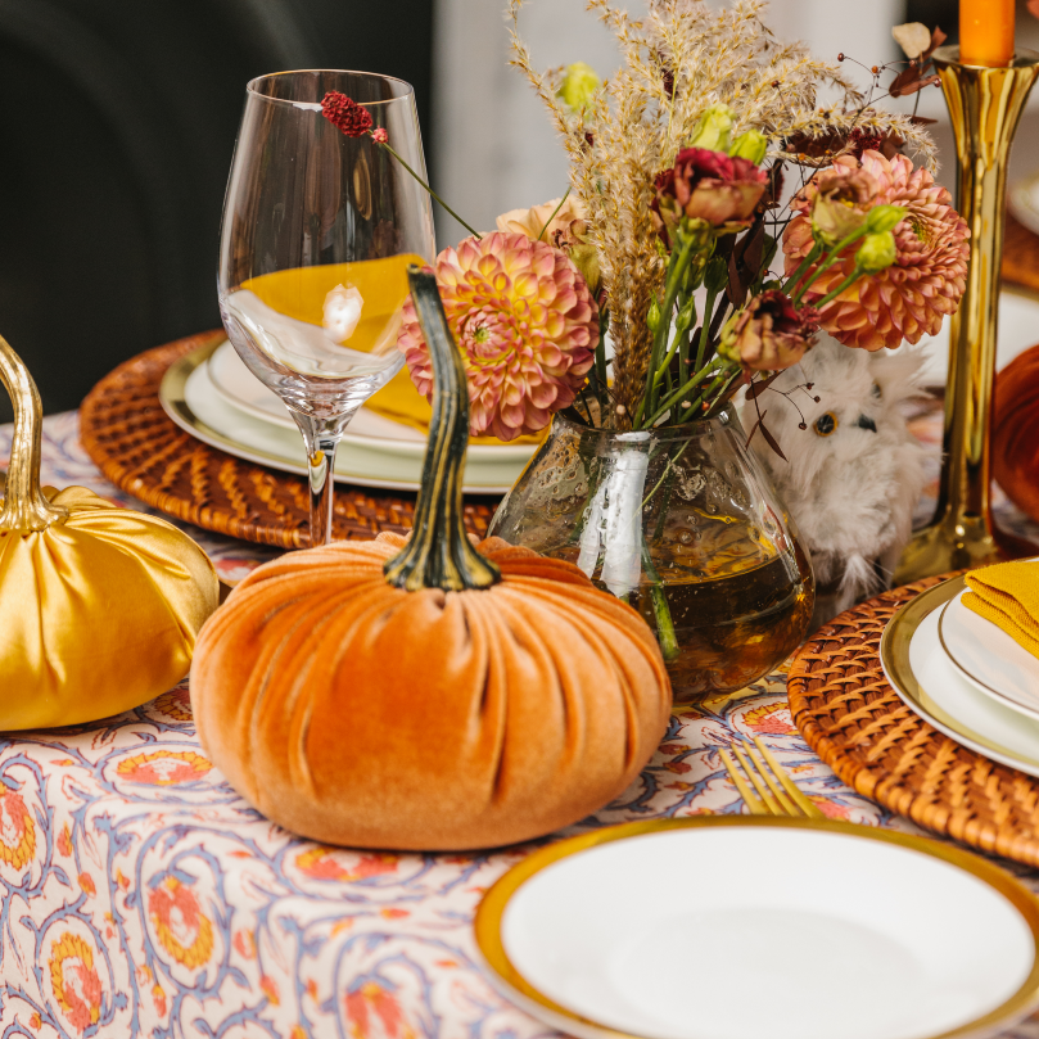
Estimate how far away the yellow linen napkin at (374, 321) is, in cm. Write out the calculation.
Opposite edges: (240, 286), (408, 286)
Physical span ≈ 6.5 cm
Apparent span = 408 − 240 = 168 px
Focal length ≈ 3730 px
Depth = focal length × physical span / apparent span = 3730 × 6.5 / 168 = 144.3 cm
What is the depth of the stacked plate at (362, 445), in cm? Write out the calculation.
Opposite edges: (164, 374), (509, 490)
Physical span ≈ 16.2 cm
Apparent span = √((509 − 164)² + (490 − 374)²) = 364 px
Depth = focal length × physical span / apparent span = 3730 × 16.2 / 364 = 166.0 cm
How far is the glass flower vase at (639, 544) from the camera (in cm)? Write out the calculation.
Opposite edges: (553, 418), (802, 640)
Physical span ≈ 13.1 cm
Apparent span = √((802 − 553)² + (640 − 418)²) = 334 px
Depth = focal length × physical span / apparent span = 3730 × 13.1 / 334 = 146.3 cm
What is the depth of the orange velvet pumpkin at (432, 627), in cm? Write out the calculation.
Opposite edges: (409, 268), (671, 701)
Physical span ≈ 18.4 cm
Apparent span = √((671 − 409)² + (701 − 268)²) = 506 px
Depth = focal length × physical span / apparent span = 3730 × 18.4 / 506 = 135.6 cm
